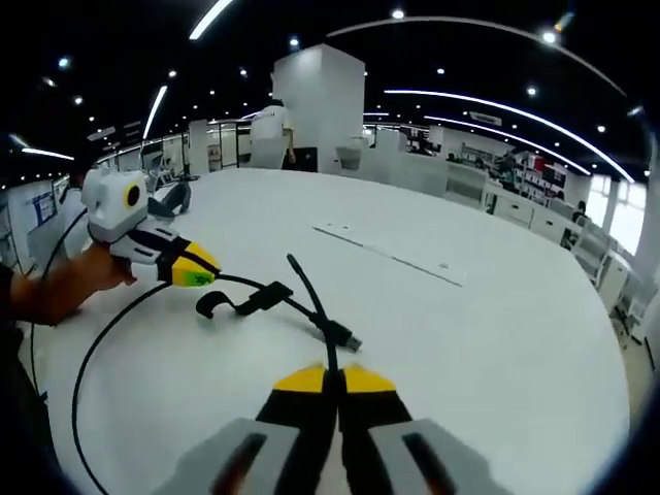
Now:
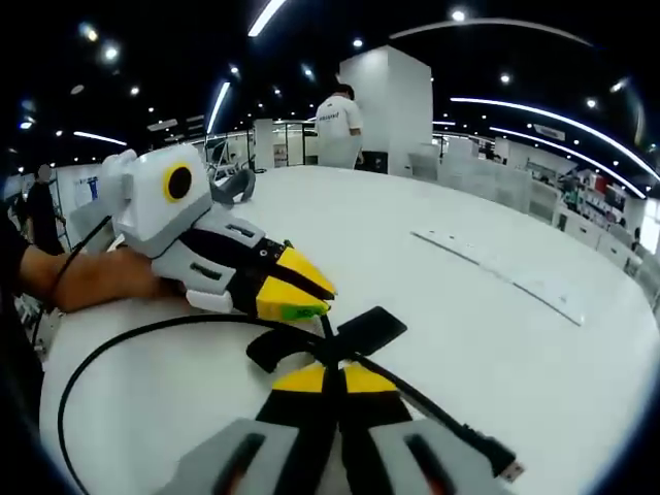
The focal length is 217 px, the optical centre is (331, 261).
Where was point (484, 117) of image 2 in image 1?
[418, 106]
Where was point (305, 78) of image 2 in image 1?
[240, 78]
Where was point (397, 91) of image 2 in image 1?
[328, 87]
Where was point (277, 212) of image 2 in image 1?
[210, 221]
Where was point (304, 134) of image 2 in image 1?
[238, 133]
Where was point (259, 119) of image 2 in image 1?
[194, 120]
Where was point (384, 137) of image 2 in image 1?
[314, 133]
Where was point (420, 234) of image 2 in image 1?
[318, 227]
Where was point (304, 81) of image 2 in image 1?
[239, 81]
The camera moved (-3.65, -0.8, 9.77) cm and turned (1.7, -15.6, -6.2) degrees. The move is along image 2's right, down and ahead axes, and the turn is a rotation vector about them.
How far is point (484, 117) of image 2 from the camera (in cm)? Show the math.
Same point in image 1: (418, 106)
Lens distortion: too large to triangulate
Depth ≈ 376.9 cm
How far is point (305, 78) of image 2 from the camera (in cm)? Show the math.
Same point in image 1: (240, 78)
Lens distortion: too large to triangulate
Depth ≈ 328.9 cm
